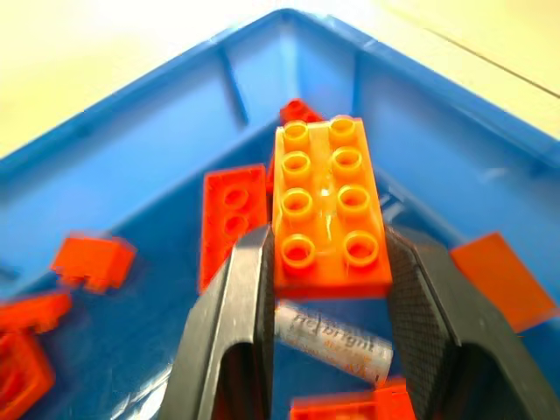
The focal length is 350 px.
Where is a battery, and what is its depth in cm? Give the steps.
Position in the image: (332, 339)
Opposite edges: (323, 361), (339, 322)
Apparent size = √((339 - 323)² + (361 - 322)²) = 42 px
True size ≈ 1.5 cm
Depth = focal length · true size / apparent size = 350 · 1.5 / 42 = 12.5 cm
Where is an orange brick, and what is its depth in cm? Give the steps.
Position in the image: (330, 206)
Opposite edges: (272, 211), (379, 205)
Apparent size = √((379 - 272)² + (211 - 205)²) = 107 px
True size ≈ 2.9 cm
Depth = focal length · true size / apparent size = 350 · 2.9 / 107 = 9.5 cm
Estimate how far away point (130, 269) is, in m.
0.167
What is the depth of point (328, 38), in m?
0.144
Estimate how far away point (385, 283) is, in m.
0.081
